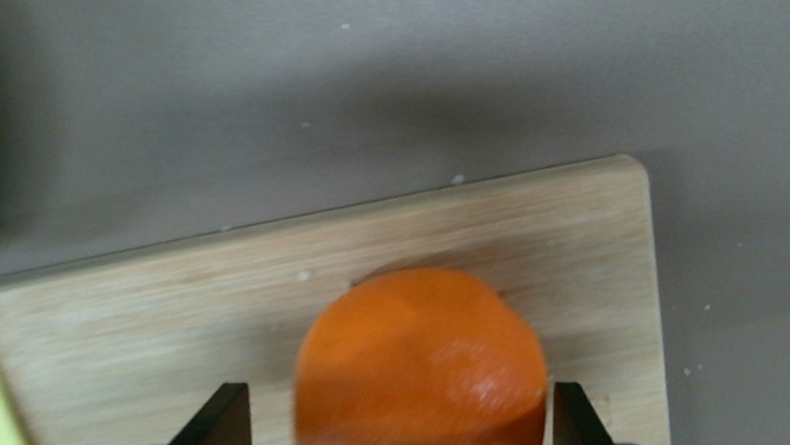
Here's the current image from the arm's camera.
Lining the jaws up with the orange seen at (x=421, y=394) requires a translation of 0.3 in right and 0.7 in up.
